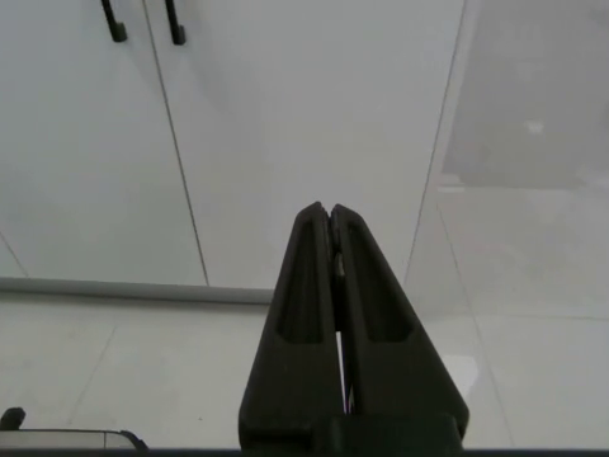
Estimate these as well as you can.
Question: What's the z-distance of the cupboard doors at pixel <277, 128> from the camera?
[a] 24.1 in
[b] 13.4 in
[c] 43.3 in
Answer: [a]

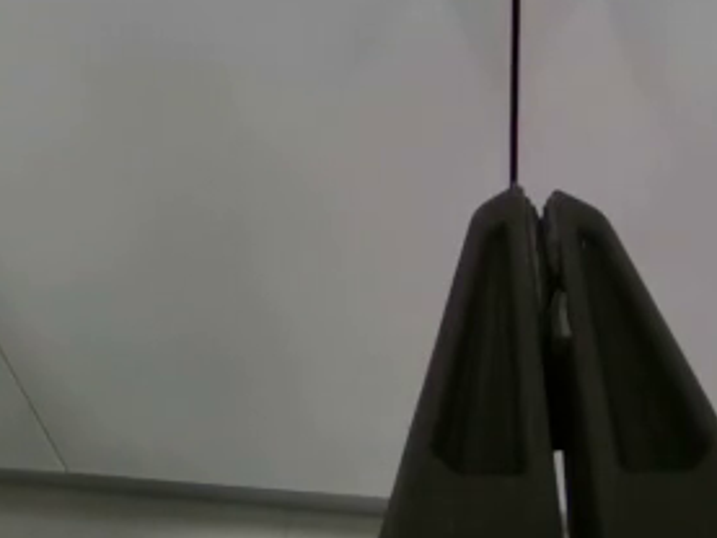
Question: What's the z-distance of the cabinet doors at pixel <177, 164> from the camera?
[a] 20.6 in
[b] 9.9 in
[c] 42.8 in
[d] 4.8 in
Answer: [a]

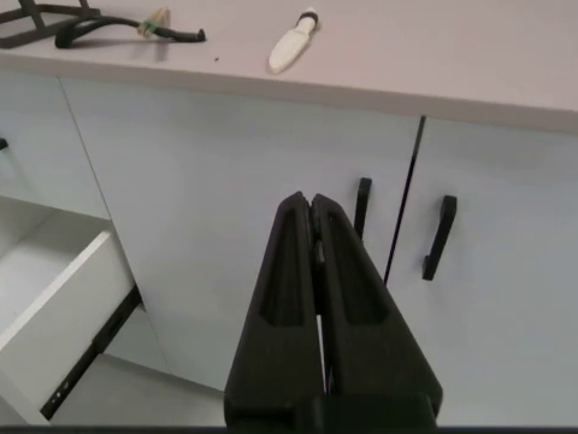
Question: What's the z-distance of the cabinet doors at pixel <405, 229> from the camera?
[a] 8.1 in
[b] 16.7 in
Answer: [b]

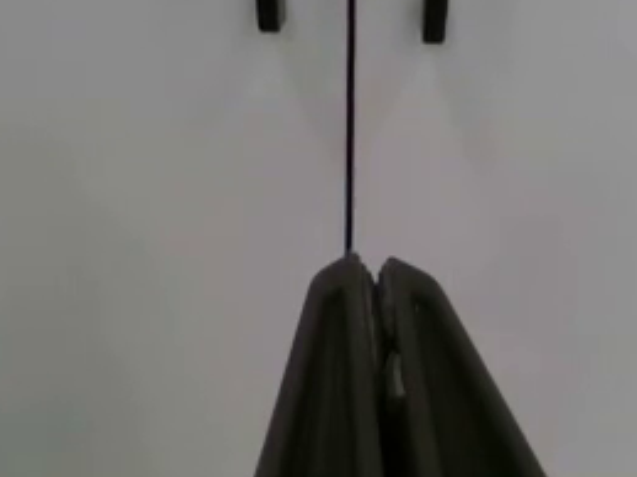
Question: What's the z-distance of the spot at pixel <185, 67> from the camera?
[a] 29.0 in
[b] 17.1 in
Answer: [b]

